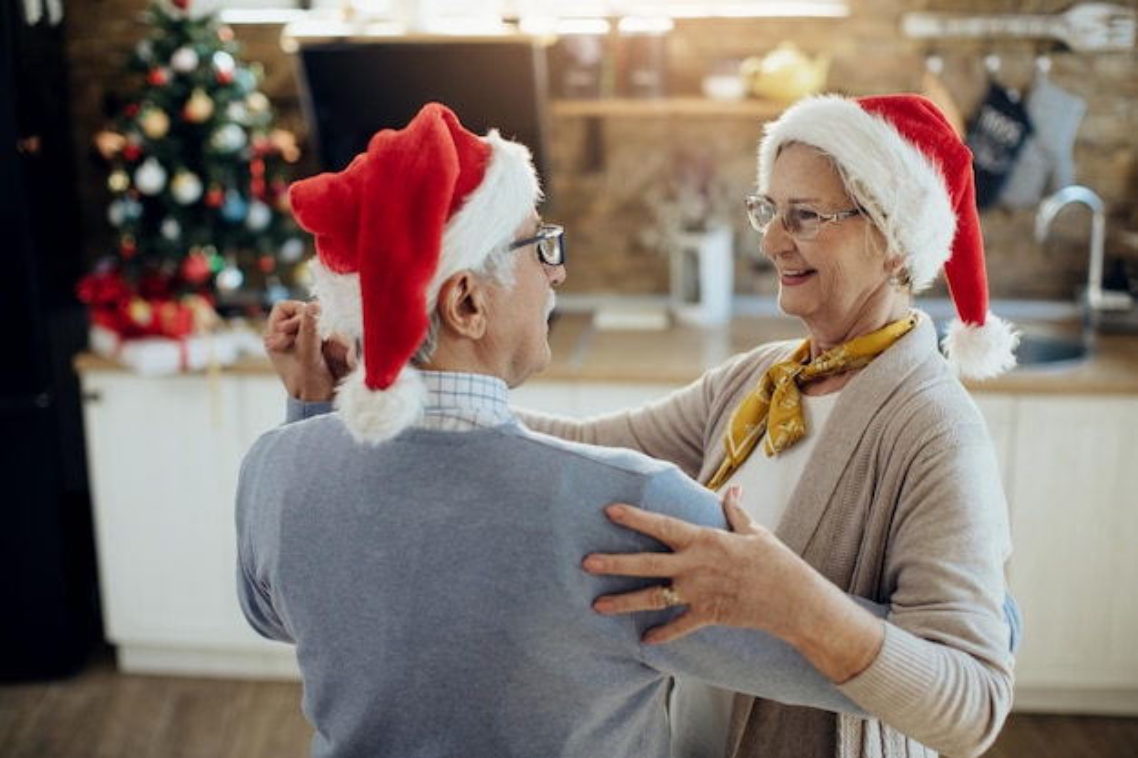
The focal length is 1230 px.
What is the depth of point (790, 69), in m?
3.410
